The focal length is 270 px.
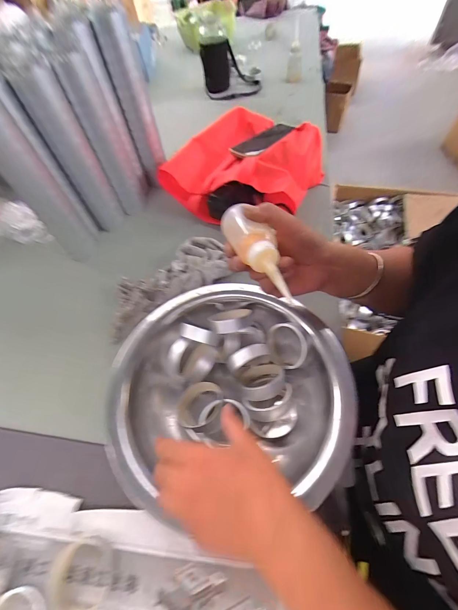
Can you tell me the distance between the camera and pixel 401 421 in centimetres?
26.6

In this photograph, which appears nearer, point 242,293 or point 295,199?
point 242,293

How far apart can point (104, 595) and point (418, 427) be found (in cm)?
37.6

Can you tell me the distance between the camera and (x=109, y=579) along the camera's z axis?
0.300m

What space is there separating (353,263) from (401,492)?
246 millimetres

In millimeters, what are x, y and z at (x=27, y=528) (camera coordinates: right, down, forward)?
(-248, 275, 330)

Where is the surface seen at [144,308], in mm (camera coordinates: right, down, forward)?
(-155, 6, 492)

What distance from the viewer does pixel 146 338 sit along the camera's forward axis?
0.408 meters

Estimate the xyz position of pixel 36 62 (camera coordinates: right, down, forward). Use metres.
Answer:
(-0.284, -0.359, 0.396)

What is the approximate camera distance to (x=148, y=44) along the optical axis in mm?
1098

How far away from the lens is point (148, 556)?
30.7 cm

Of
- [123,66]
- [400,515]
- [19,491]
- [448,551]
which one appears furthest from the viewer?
[123,66]

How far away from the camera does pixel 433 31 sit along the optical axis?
1564 millimetres

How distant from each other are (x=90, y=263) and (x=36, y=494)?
0.419m

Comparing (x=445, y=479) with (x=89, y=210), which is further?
(x=89, y=210)

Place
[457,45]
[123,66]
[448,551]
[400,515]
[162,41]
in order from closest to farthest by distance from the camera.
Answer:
[448,551] < [400,515] < [123,66] < [162,41] < [457,45]

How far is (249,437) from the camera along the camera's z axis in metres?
0.275

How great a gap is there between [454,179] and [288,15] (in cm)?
99.7

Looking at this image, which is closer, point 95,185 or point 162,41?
point 95,185

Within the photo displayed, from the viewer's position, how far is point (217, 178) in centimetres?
54.4

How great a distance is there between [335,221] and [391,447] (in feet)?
2.773

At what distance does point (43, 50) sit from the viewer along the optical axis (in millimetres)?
415

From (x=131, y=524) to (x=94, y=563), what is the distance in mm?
52
